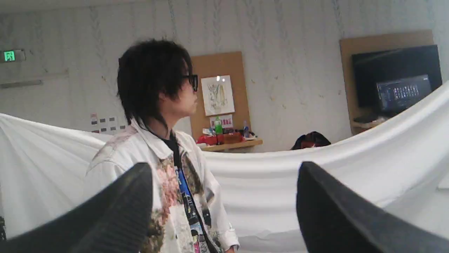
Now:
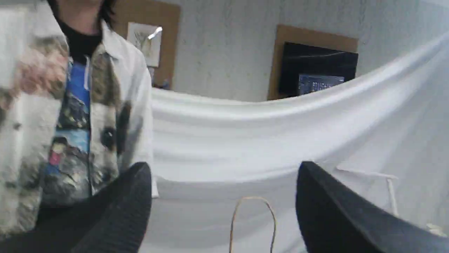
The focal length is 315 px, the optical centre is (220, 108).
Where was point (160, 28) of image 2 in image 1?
[228, 76]
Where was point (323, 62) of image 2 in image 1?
[399, 63]
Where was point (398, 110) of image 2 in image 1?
out of view
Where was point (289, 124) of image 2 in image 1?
[373, 153]
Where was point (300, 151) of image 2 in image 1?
[391, 176]
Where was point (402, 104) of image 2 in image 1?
out of view
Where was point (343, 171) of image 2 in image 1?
[444, 185]
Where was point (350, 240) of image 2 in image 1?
on the gripper
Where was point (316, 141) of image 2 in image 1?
[406, 163]
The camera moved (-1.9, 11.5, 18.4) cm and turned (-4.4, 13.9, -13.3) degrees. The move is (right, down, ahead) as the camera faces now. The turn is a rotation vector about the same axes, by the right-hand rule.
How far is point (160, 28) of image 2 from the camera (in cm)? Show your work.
In image 1: (228, 76)
Lens distortion: small
Corrected for the turn = (228, 76) rotated by (4.4, -13.9, 13.3) degrees = (161, 44)
Parallax in y = 44 - 28 = 16 px
Pixels from centre = 44 - 108 = -64 px
Depth = (focal length × move down - pixels from centre × move ahead) / parallax = (315 × 11.5 - (-64) × 18.4) / 16 = (3622.5 - (-1177.6)) / 16 = 4800.1 / 16 = 300.0 cm
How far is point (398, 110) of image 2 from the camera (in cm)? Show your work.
In image 1: out of view, so can't triangulate
Depth ≈ 142.5 cm
